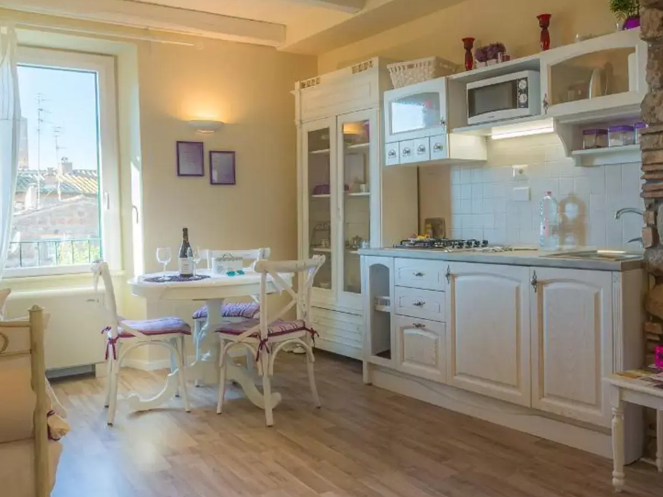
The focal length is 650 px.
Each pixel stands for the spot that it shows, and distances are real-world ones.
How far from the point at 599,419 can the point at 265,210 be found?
3472mm

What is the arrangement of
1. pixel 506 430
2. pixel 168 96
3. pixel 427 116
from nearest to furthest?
pixel 506 430 → pixel 427 116 → pixel 168 96

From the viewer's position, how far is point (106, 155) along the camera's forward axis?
532cm

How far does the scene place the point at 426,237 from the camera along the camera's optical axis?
4.54 metres

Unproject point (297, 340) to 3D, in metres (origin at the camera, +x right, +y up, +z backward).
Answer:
(-0.18, -0.53, -3.94)

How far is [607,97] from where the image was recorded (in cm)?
301

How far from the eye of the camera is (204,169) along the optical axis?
5359 millimetres

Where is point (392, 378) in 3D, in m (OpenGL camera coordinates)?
(0.40, -0.82, -4.21)

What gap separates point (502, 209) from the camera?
13.3ft

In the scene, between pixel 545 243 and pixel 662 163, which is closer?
pixel 662 163

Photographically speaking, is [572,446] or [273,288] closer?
[572,446]

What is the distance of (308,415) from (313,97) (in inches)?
101

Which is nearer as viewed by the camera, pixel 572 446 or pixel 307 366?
pixel 572 446

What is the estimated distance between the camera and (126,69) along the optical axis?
5227 mm

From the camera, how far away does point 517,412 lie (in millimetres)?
3329

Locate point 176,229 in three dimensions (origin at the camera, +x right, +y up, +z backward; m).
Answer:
(-1.18, 0.16, -5.26)

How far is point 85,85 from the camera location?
5258 millimetres

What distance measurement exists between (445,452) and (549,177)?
1.69 metres

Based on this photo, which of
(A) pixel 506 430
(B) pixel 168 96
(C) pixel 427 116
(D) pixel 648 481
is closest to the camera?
(D) pixel 648 481

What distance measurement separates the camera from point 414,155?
4218 millimetres

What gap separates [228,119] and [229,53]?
0.55 metres

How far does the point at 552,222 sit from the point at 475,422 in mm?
1198

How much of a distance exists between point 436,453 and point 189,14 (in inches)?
147
